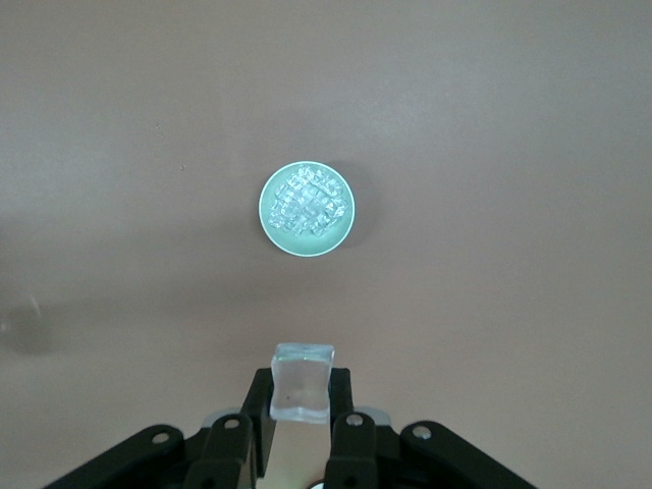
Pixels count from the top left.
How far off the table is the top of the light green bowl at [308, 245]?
42mm
